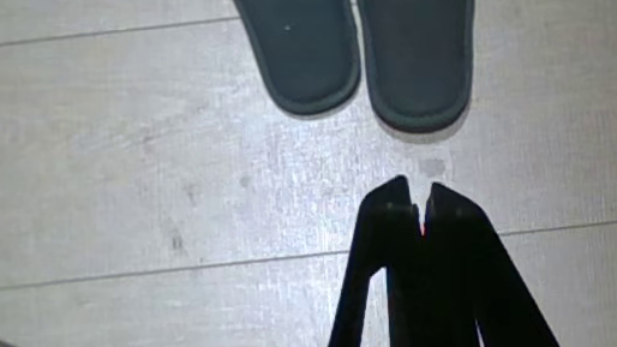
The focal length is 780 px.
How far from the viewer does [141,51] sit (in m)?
0.65

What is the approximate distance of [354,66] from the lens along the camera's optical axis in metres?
0.62

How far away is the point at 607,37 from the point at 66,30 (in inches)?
17.17

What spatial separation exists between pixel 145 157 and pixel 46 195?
8.5cm

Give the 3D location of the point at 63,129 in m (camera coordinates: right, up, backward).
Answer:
(-0.195, 0.034, -0.641)

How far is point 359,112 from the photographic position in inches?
24.53

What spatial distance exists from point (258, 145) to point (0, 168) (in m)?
0.21

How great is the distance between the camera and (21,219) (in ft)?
2.07

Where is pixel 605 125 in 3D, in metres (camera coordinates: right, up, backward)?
(0.235, 0.038, -0.603)

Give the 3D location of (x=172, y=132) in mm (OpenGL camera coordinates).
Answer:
(-107, 32, -633)

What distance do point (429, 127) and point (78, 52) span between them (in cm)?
28.9

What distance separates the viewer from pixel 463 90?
0.60 meters

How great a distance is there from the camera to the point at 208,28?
0.64 m

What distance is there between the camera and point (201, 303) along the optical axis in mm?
608

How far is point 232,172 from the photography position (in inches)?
24.55

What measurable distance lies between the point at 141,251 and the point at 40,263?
0.265ft

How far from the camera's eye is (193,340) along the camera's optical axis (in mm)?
604

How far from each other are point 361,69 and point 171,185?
17.7cm
